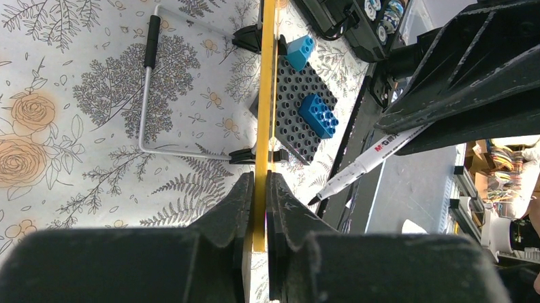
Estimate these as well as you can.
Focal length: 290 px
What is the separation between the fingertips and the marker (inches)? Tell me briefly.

Distance from the fingertips to the marker: 2.3 in.

